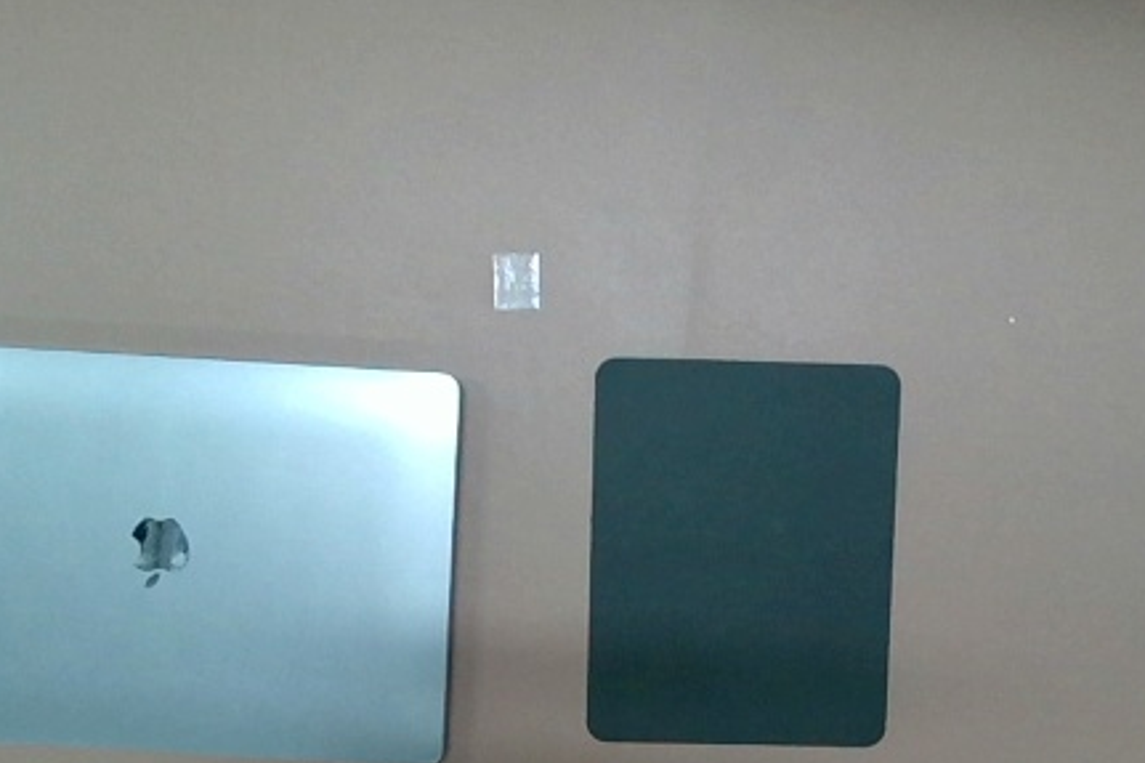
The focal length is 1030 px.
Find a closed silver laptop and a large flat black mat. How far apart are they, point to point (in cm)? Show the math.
Closed silver laptop: at (171, 556), depth ≈ 54.4 cm
Large flat black mat: at (745, 551), depth ≈ 55.6 cm
Difference in the image plane ≈ 30.5 cm
Depth difference = 55.6 - 54.4 = 1.2 cm
Total distance = √(difference in the image plane² + depth difference²) = √(30.5² + 1.2²) = 30.5 cm
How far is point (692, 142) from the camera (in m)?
0.542
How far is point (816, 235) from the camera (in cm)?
54.5
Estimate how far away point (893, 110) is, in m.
0.541
